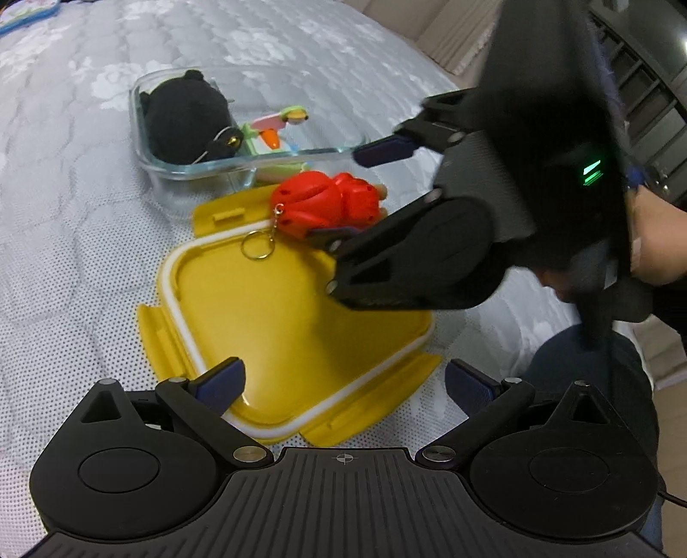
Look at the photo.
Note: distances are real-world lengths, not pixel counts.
How far does the point at (199, 386) sit from the point at (122, 356)?
86 mm
From the camera, how far is the point at (122, 356)?
144 mm
Is the point at (199, 386) nearer to the point the photo was taken from than the point at (193, 278)? Write 1 for yes and 0 for no.
1
From this vantage point, how far off is the point at (478, 392)?
107 mm
